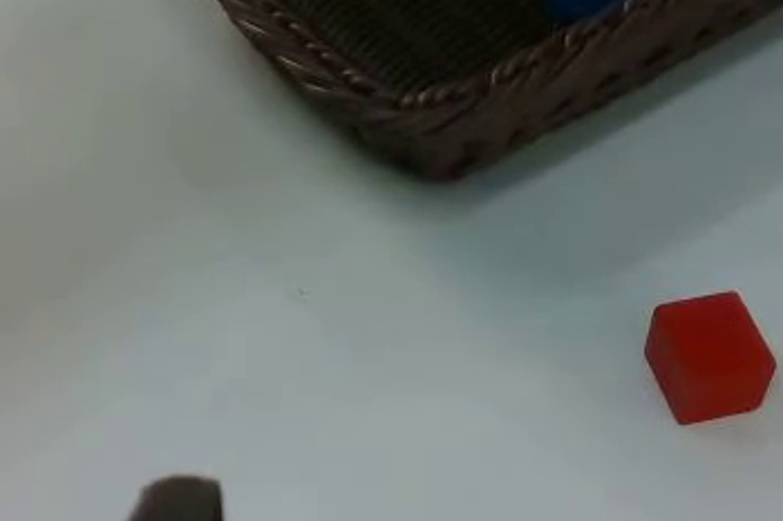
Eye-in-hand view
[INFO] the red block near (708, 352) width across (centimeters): 3.6
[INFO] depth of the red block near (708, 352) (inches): 17.1
